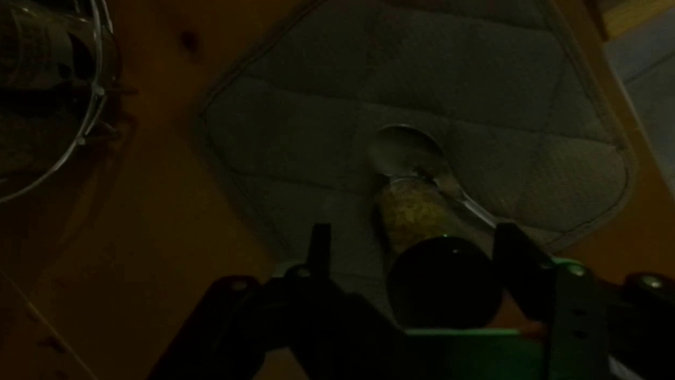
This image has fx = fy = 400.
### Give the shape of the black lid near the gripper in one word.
Round

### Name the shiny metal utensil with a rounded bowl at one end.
A spoon

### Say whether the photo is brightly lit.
No, the photo is quite dark.

### Estimate how far from the lens the brown wooden counter at (178, 233) is. Answer in inches.
Approximately 11 inches

### How do pixel (372, 214) and pixel (145, 360) compare, which is closer to the camera?
Pixel (372, 214)

